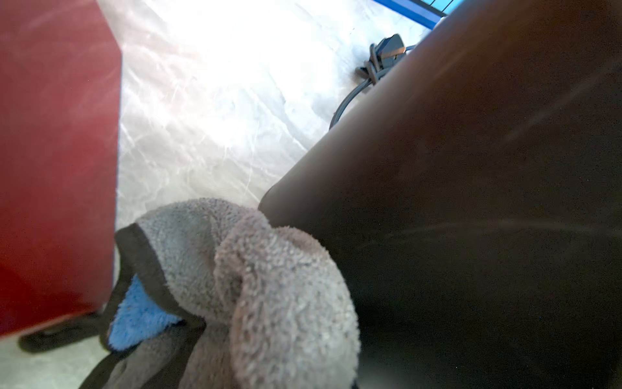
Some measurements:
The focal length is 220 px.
Q1. Depth of the red coffee machine @ column 58, row 169 from the viewer? Answer in inches. A rough figure will do.
A1. 6in

Q2. Determine whether the point at column 250, row 58 is located at a distance greater than 4in from the camera. Return a boolean.
A2. true

Q3. Which is farther out, the point at column 201, row 27 or the point at column 186, row 186?
A3. the point at column 201, row 27

